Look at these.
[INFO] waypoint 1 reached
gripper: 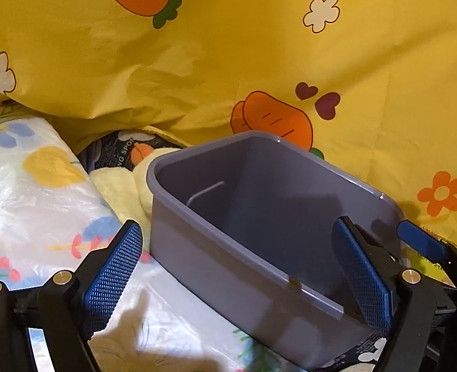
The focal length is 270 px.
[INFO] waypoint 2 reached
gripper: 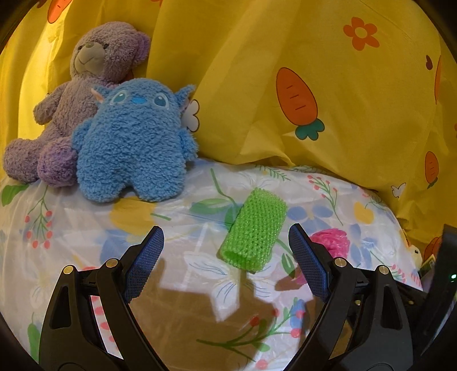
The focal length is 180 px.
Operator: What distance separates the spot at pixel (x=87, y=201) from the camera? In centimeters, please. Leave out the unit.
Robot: 18.8
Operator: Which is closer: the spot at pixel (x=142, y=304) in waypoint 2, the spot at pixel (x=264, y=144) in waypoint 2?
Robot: spot at pixel (x=142, y=304) in waypoint 2
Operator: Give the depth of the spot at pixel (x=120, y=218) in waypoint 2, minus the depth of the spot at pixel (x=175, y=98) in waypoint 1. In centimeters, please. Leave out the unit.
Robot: -32.4
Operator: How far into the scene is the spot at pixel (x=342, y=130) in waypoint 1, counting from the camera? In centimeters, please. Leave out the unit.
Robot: 41.7
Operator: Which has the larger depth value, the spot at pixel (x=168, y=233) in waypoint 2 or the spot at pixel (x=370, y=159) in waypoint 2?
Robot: spot at pixel (x=370, y=159) in waypoint 2
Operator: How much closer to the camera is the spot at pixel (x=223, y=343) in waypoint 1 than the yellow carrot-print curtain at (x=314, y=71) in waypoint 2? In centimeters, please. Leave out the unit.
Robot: 5.8
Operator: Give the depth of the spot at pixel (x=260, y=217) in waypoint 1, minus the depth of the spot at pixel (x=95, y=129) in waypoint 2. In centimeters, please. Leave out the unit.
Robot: 23.7
